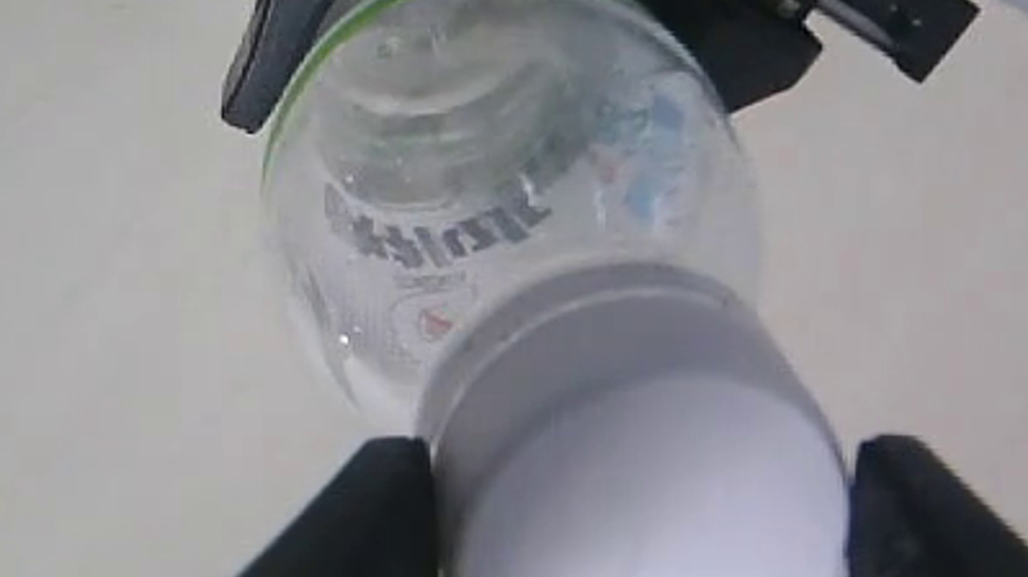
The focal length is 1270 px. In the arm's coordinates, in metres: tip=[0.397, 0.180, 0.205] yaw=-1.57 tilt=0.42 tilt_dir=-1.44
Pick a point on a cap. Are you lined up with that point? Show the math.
Cap: at (635, 552)
Where the gripper would land: (646, 536)
Gap right in the image ≈ -0.006 m
Gap up in the image ≈ 0.006 m
Image right, in the arm's axes = (cos(yaw), sin(yaw)) = (cos(-1.57), sin(-1.57)) = (0.001, -1.000)
Image up, in the arm's axes = (-sin(yaw), cos(yaw)) = (1.000, 0.001)
Move = gap right × image right + gap up × image up = -0.006 × (0.001, -1.000) + 0.006 × (1.000, 0.001) = (0.006, 0.006) m
Target = tip + move = (0.397, 0.180) + (0.006, 0.006) = (0.403, 0.186) m
Length of the move = √(0.006² + 0.006²) = 0.008 m
Lined up (within 0.02 m)? 0.008 < 0.02, so yes
